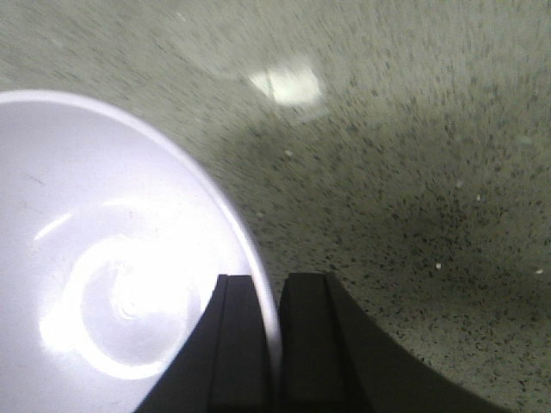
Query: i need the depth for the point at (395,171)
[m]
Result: 0.238
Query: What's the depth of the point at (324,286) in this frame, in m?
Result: 0.108
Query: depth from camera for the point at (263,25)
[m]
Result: 0.280
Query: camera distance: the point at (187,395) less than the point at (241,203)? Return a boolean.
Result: True
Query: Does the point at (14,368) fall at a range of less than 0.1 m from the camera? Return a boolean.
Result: False
